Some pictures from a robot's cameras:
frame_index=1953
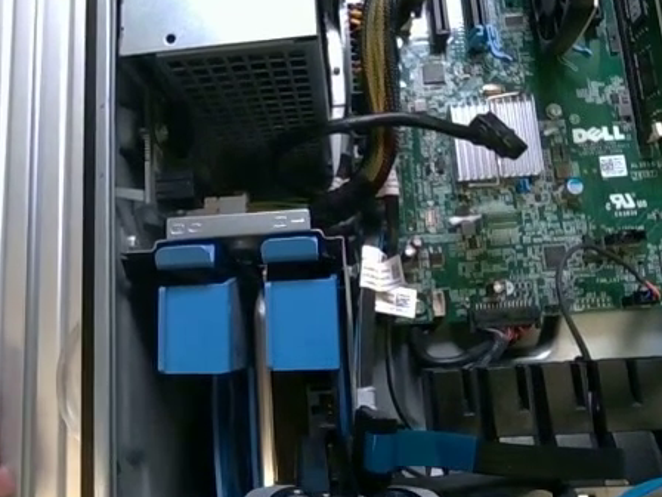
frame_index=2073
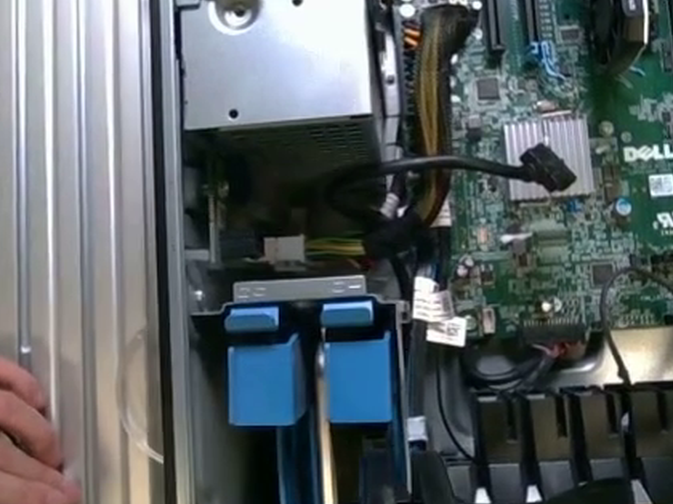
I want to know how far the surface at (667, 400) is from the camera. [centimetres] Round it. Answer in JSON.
{"estimate_cm": 26}

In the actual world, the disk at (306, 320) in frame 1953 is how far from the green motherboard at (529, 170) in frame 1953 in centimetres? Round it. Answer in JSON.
{"estimate_cm": 19}

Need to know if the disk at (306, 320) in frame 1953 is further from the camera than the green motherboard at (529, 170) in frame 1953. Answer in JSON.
{"estimate": false}

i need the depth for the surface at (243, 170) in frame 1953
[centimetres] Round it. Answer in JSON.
{"estimate_cm": 29}

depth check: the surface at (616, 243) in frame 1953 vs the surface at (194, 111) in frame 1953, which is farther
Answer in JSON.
{"estimate": "surface at (616, 243) in frame 1953"}

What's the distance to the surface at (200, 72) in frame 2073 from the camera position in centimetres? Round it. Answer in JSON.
{"estimate_cm": 21}

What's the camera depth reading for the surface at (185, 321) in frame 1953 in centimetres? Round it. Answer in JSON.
{"estimate_cm": 17}

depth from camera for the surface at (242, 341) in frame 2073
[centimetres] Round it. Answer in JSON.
{"estimate_cm": 21}

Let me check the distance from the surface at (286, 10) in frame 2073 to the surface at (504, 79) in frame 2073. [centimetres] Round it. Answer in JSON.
{"estimate_cm": 18}

